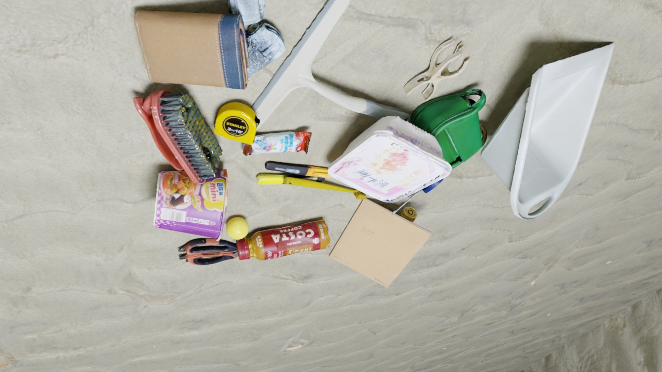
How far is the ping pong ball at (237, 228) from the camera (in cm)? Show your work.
Edge pixels: (237, 216), (237, 239)
Actual size: about 4.3 cm
Apparent size = 239 - 216 = 23 px
Focal length: about 470 px
Distance from the camera = focal length * actual size / apparent size = 470 * 4.3 / 23 = 87.9 cm
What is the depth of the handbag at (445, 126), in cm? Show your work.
Edge pixels: (436, 139), (485, 94)
Actual size: about 10.9 cm
Apparent size = sqrt((485 - 436)^2 + (139 - 94)^2) = 67 px
Distance from the camera = focal length * actual size / apparent size = 470 * 10.9 / 67 = 76.5 cm
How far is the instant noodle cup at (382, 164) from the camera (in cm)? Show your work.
Edge pixels: (354, 189), (428, 133)
Actual size: about 14.5 cm
Apparent size = sqrt((428 - 354)^2 + (189 - 133)^2) = 93 px
Distance from the camera = focal length * actual size / apparent size = 470 * 14.5 / 93 = 73.3 cm
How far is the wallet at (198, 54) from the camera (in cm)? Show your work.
Edge pixels: (140, 46), (247, 51)
Actual size: about 12.1 cm
Apparent size = sqrt((247 - 140)^2 + (51 - 46)^2) = 107 px
Distance from the camera = focal length * actual size / apparent size = 470 * 12.1 / 107 = 53.1 cm
